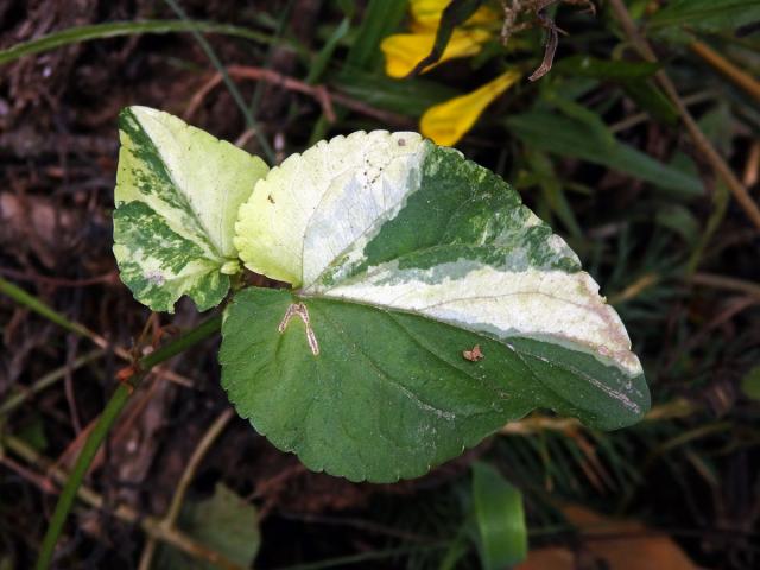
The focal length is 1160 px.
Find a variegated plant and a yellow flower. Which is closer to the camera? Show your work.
Variegated plant: pixel (371, 292), depth ≈ 14.9 cm
Yellow flower: pixel (422, 46), depth ≈ 19.1 cm
Compare the depths: 14.9 < 19.1
Closer to the camera: variegated plant
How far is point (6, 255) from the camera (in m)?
0.22
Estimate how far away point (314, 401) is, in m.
0.15
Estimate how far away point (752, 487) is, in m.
0.24
